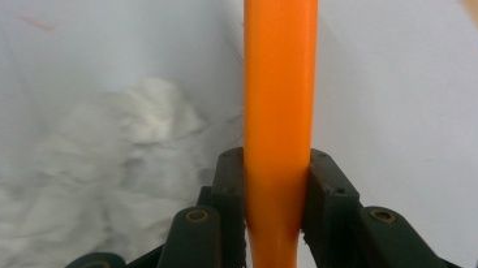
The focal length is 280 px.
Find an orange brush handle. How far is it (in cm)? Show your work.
Location: (280, 20)
Opposite edges: (245, 156), (309, 156)
Size in the image = 309 - 245 = 64 px
True size ≈ 2.0 cm
Depth = focal length · true size / size in the image = 280 · 2.0 / 64 = 8.8 cm
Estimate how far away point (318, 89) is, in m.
0.18
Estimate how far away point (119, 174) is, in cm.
14.7
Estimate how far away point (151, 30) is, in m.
0.17
